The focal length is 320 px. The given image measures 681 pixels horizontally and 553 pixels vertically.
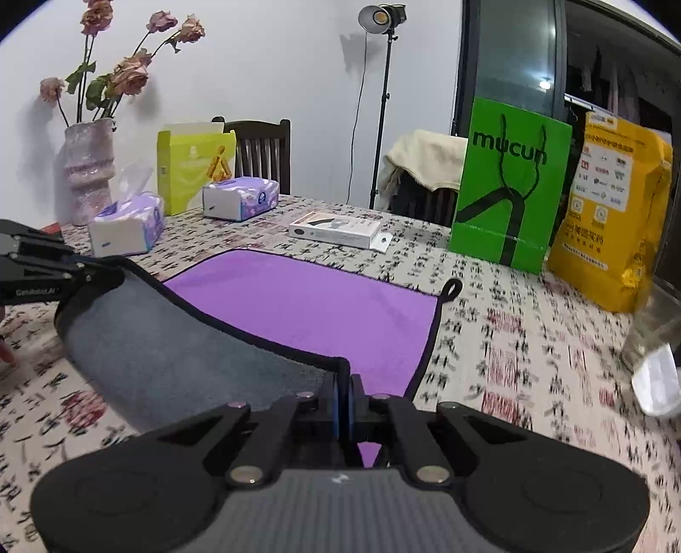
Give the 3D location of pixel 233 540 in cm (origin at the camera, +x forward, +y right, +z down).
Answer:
(3.7, -1.7, 3.6)

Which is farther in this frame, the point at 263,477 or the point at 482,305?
the point at 482,305

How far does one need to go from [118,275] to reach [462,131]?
1991 millimetres

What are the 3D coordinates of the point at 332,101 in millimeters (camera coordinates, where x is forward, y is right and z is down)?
(1412, -55, -1076)

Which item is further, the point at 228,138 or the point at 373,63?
the point at 373,63

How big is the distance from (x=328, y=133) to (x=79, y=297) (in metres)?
1.573

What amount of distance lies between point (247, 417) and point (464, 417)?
2.36 inches

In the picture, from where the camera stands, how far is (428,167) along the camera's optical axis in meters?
1.214

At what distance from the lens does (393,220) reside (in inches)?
25.24

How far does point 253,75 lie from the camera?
0.927m

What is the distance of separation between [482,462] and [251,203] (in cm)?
57.2

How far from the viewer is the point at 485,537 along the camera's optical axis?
0.036 metres

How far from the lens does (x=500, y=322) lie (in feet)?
1.044

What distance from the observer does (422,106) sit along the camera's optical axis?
1.519 meters

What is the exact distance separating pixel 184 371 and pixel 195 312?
0.152ft

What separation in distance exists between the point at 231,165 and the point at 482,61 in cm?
177.9

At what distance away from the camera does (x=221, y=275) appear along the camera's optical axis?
1.123 feet

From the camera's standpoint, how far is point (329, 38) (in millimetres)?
1199

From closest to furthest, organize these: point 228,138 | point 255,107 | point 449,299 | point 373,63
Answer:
1. point 449,299
2. point 228,138
3. point 255,107
4. point 373,63

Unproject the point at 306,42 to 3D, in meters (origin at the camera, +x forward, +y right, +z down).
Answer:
(1.080, -0.169, -1.222)

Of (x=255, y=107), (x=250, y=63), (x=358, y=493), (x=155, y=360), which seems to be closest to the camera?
(x=358, y=493)

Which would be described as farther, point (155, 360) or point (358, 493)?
point (155, 360)

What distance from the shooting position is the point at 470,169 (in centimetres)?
44.4
